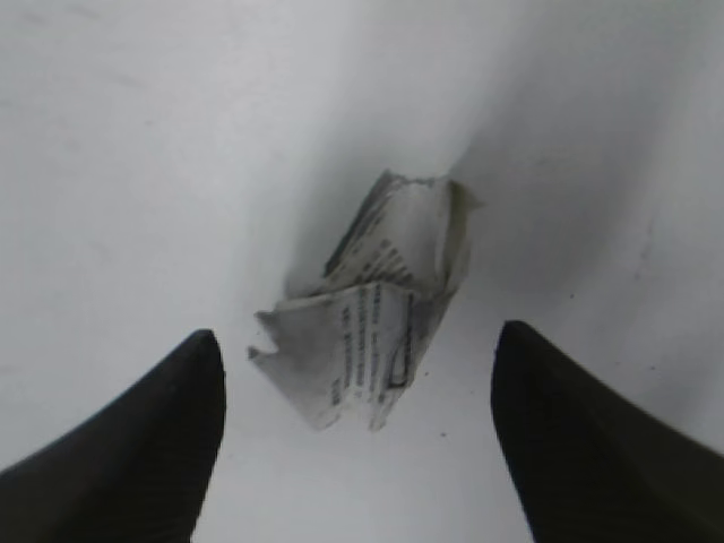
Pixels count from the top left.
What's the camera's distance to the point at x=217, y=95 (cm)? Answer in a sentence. Seen from the camera, the point at x=217, y=95 lies at a depth of 14.9 centimetres.
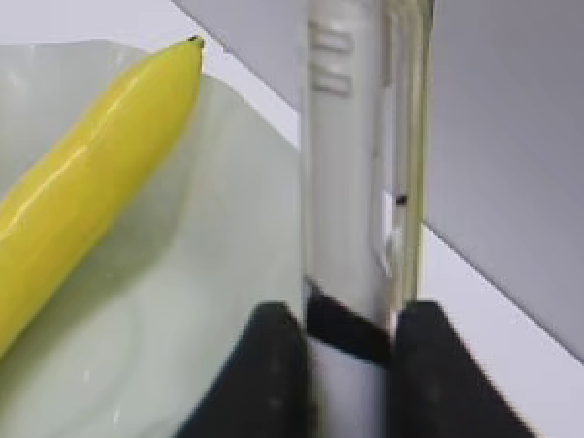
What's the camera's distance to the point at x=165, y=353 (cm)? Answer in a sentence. Seen from the camera, the point at x=165, y=353 lies at a depth of 32.6 centimetres.
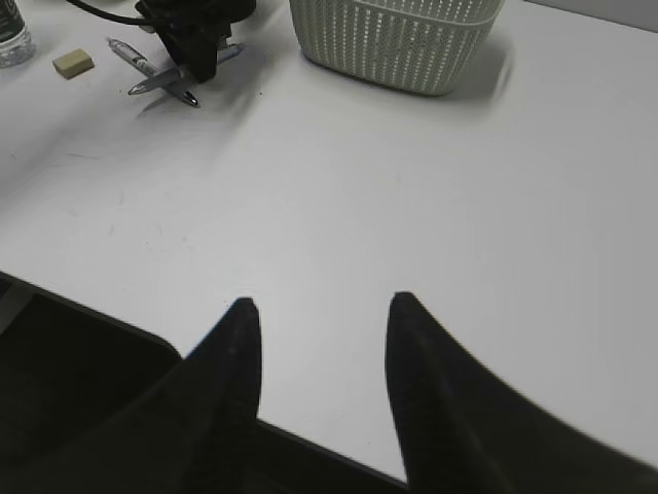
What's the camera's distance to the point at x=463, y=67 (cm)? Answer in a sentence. Seen from the camera, the point at x=463, y=67 lies at a depth of 49.2 centimetres.
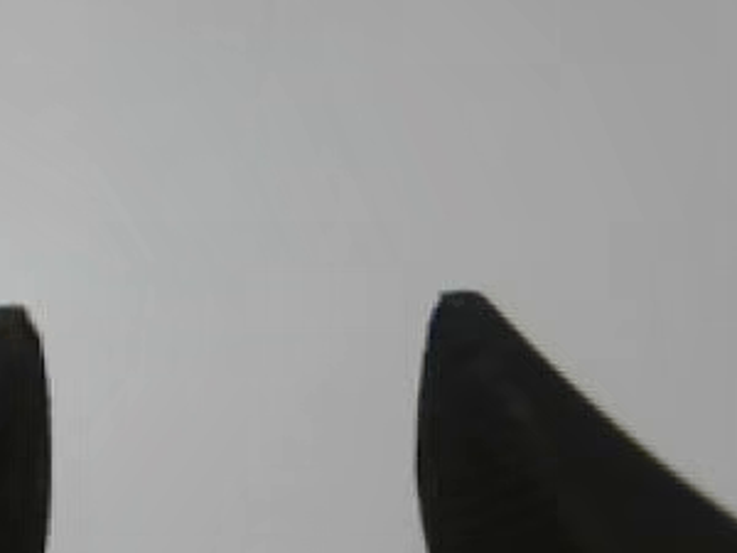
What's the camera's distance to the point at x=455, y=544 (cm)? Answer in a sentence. Seen from the camera, the point at x=455, y=544 lies at a depth of 11.1 centimetres.
